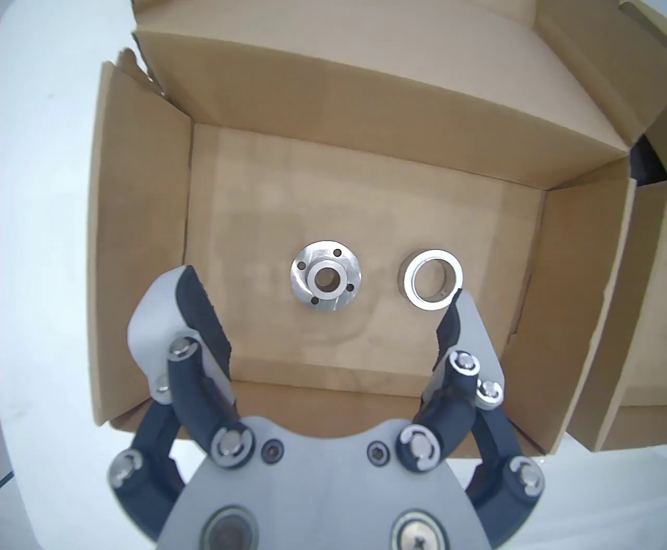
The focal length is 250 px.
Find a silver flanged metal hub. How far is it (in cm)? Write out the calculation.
Position in the image: (325, 274)
Endpoints: (290, 275), (360, 275)
Size in pixels = 360 - 290 = 70 px
Physical size ~ 5.6 cm
Depth = focal length * physical size / size in pixels = 250 * 5.6 / 70 = 20.0 cm
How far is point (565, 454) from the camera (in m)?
0.258
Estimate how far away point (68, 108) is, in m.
0.174
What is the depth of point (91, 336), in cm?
13.3
